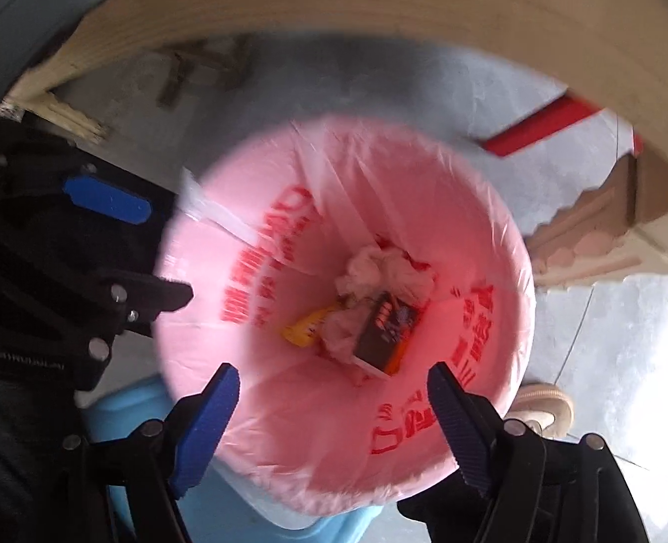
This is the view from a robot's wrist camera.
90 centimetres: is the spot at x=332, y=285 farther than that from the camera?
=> No
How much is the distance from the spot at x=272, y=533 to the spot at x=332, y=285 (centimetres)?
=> 31.8 centimetres
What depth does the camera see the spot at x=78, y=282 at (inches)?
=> 2.9 inches
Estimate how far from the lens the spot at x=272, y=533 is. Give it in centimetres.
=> 22.8 centimetres
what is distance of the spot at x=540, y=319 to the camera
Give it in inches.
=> 14.7 inches
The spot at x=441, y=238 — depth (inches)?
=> 9.3 inches
